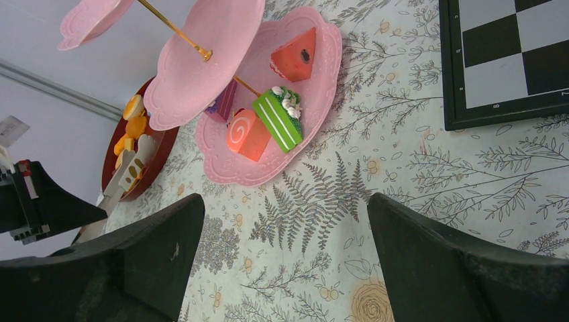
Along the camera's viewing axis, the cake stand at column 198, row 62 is 341 millimeters out.
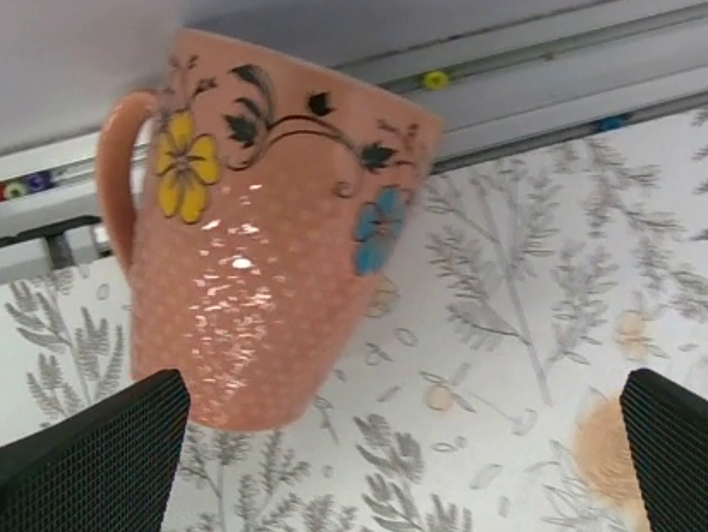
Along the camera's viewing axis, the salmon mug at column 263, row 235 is 191 millimeters out.
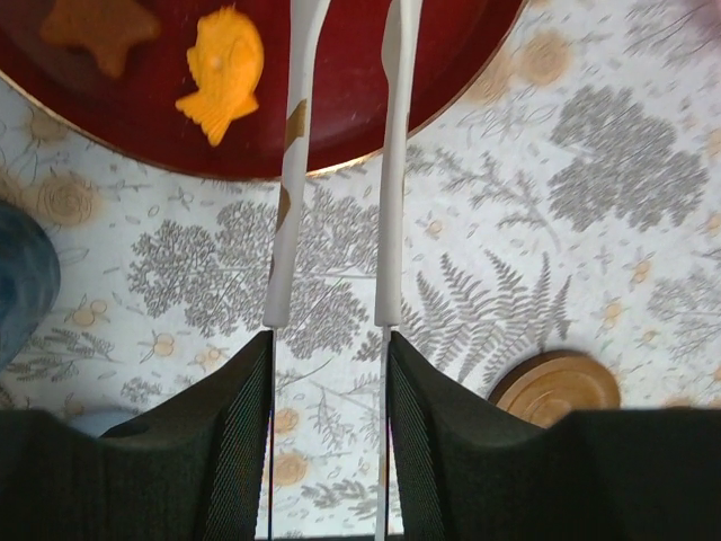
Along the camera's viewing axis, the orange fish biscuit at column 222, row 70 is 232 millimeters out.
